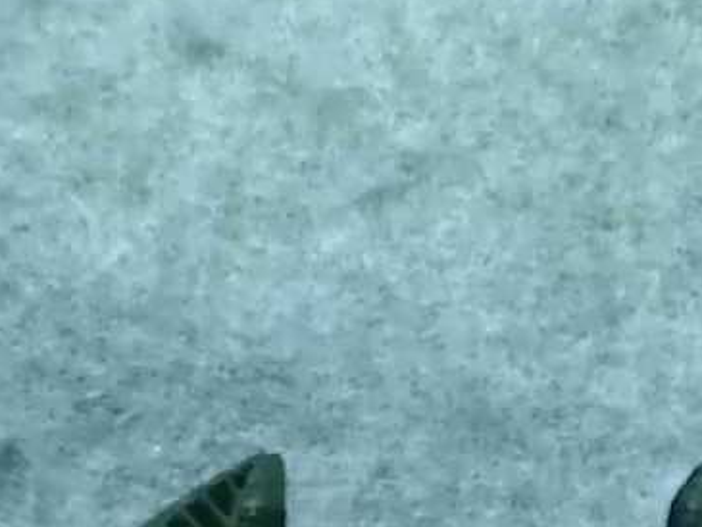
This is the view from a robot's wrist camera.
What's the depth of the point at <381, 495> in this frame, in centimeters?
13.8cm from the camera.
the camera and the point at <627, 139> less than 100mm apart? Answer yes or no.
No.
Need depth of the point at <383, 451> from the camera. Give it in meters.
That's 0.139m.
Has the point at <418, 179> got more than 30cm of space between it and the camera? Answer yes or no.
No.
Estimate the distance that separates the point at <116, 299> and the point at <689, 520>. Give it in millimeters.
Approximately 90mm.
